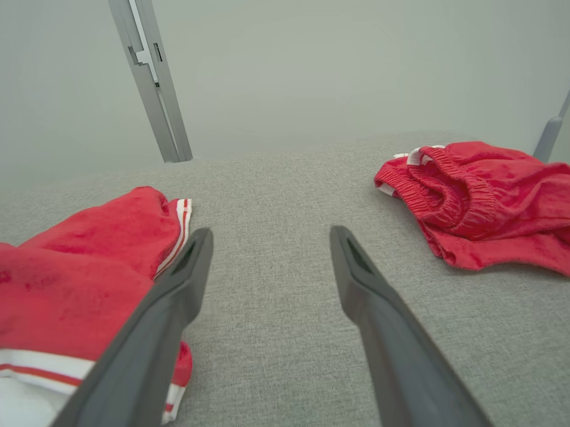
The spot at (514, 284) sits 21.8 centimeters from the camera.
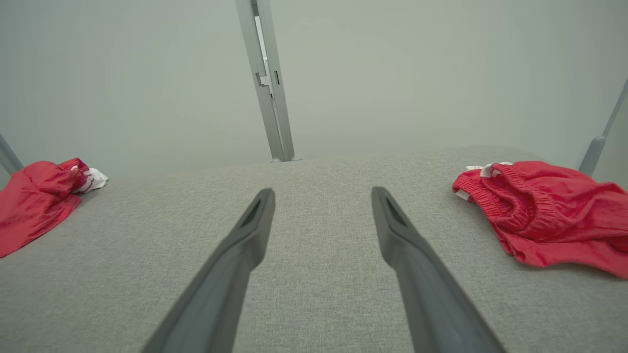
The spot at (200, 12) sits 59.1 centimeters from the camera.
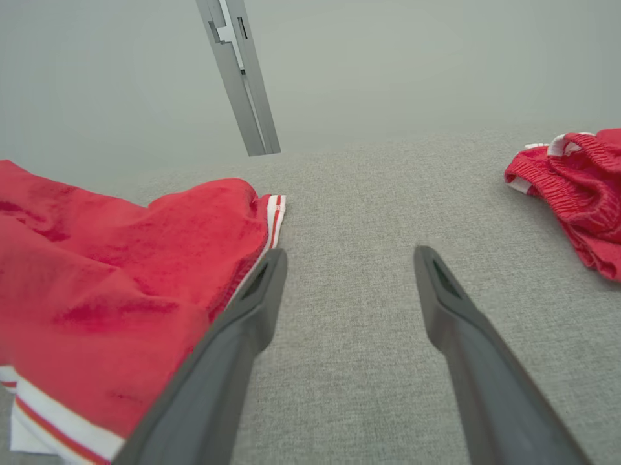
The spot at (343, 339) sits 18.0 centimeters from the camera.
